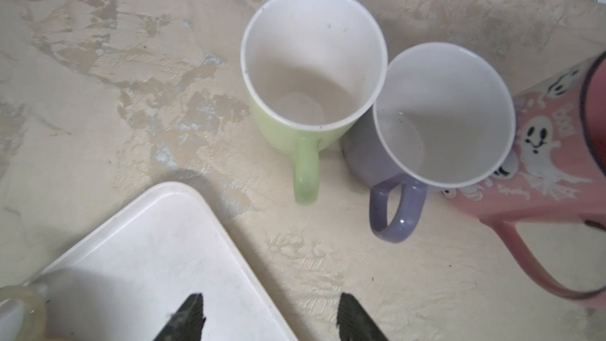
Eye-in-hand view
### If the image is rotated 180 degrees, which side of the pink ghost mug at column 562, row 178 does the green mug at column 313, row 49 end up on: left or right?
Right.

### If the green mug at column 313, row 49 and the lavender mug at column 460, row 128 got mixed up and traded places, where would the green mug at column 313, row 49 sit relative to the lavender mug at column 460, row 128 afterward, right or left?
Right.

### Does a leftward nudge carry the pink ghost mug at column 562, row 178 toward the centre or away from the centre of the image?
Toward the centre.

